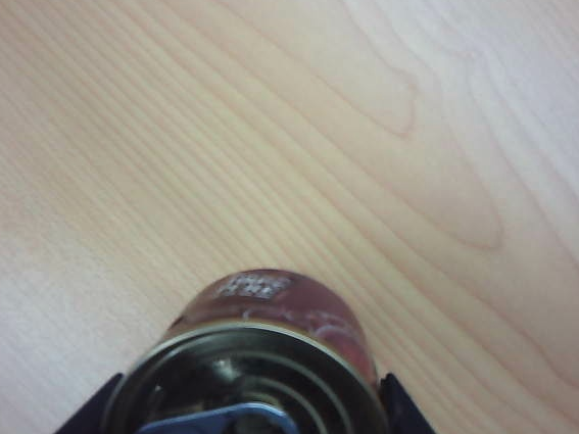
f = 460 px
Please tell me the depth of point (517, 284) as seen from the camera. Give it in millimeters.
161 mm
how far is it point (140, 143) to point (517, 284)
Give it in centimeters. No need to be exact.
14 cm
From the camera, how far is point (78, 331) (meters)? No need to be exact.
0.17 m
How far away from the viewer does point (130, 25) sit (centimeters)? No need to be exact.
17 cm
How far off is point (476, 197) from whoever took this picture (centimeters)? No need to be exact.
16 cm
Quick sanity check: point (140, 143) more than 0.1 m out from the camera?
yes
